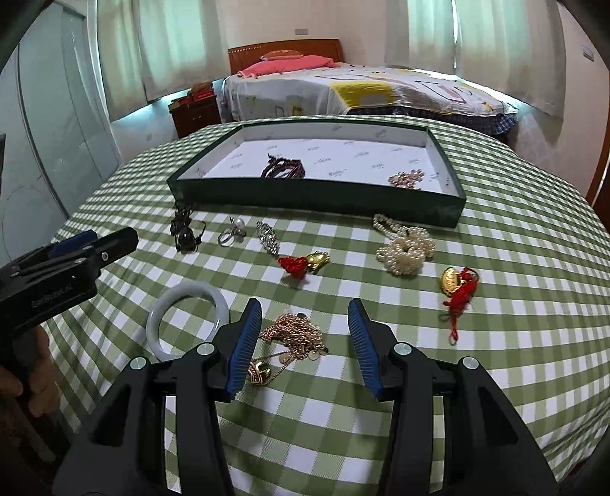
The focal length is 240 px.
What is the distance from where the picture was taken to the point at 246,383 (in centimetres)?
11.9

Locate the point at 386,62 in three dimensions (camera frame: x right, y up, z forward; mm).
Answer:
(790, 1779, 1658)

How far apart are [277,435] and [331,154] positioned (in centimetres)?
32.9

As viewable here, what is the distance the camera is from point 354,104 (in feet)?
1.93

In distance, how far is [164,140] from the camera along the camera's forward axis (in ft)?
6.77

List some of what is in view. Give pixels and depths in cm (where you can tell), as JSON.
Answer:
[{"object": "pearl brooch", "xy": [406, 178], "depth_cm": 23.1}, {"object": "gold chain", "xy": [296, 335]}, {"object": "white bangle", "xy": [188, 322]}, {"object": "bench", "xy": [514, 237]}, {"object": "dark red bead string", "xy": [283, 168]}, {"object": "green tray", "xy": [316, 196], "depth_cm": 21.3}]

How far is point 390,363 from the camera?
0.07 meters

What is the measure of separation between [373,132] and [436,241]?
0.777 ft

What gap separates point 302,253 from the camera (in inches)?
7.49

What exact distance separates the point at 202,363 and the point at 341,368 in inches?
3.32

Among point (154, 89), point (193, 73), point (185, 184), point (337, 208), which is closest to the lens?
point (337, 208)

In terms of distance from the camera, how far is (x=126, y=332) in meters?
0.14

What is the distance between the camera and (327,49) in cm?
208.9

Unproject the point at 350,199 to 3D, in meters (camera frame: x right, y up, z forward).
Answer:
(0.041, 0.042, 0.205)

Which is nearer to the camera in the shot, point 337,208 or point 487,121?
point 337,208

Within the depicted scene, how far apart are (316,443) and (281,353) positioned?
6.0cm

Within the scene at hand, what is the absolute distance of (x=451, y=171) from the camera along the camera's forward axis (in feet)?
0.68

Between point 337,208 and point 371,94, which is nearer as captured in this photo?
point 337,208
